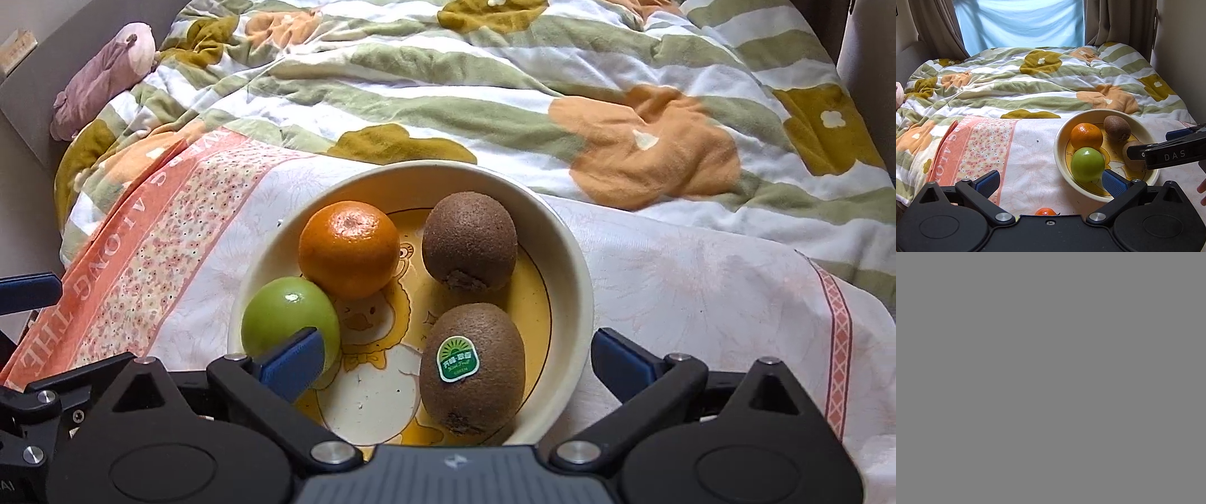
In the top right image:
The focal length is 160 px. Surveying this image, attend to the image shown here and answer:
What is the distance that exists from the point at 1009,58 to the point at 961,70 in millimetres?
378

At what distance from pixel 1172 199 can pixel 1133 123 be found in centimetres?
26.0

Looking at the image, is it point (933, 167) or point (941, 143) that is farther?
point (941, 143)

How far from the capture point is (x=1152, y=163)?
0.442 ft

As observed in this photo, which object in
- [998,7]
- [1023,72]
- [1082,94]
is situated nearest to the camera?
[1082,94]

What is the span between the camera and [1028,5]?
3.586 ft

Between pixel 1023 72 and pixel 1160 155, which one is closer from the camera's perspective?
pixel 1160 155

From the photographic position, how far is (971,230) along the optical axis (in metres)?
0.05

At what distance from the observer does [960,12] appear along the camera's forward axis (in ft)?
3.42

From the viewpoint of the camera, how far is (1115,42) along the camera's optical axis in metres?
0.99

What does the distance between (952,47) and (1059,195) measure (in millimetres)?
1569

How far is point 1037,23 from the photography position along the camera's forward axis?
3.999 ft

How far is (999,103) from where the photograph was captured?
2.427 feet

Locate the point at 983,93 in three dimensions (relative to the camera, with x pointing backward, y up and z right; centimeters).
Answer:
(-77.7, 17.9, -35.7)

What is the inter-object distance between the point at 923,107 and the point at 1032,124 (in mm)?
835

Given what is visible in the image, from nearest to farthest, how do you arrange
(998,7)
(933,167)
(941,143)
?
1. (933,167)
2. (941,143)
3. (998,7)

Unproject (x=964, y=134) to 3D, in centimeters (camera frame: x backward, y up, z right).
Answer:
(-35.0, -1.9, -21.1)

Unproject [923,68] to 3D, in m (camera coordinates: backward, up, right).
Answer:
(-0.909, 0.479, -1.023)

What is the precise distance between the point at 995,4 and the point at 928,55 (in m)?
0.80

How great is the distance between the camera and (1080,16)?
3.778 feet

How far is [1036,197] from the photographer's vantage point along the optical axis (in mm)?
242

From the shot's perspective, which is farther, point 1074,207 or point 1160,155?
point 1074,207

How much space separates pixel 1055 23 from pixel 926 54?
1.26m
